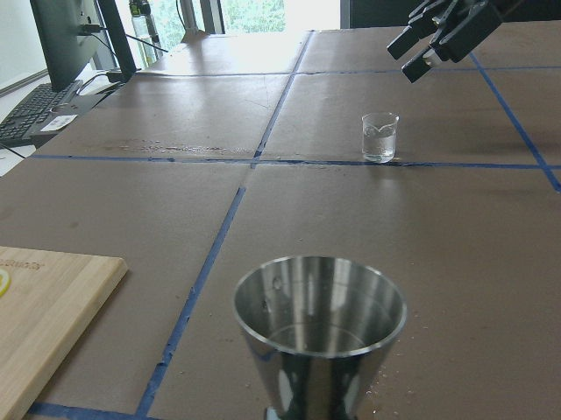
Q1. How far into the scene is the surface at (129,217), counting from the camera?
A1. 20.7 in.

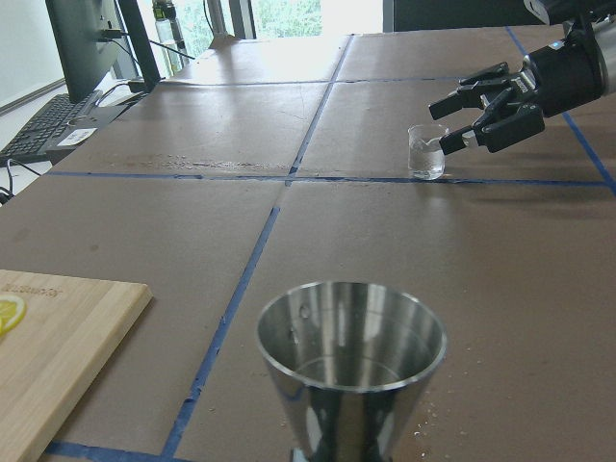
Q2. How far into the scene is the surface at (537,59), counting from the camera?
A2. 19.4 in.

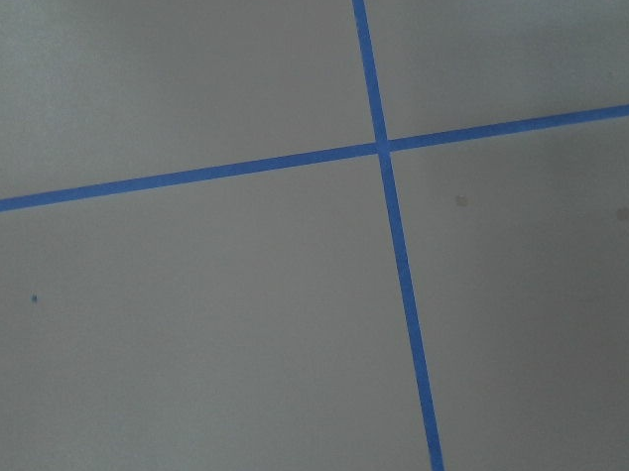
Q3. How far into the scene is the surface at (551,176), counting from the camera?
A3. 15.3 in.

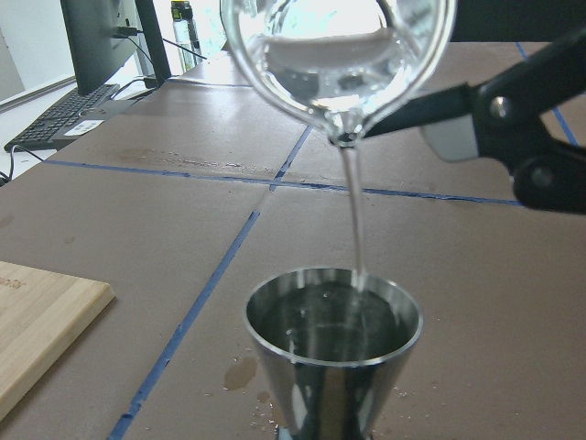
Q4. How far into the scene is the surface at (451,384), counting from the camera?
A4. 12.3 in.

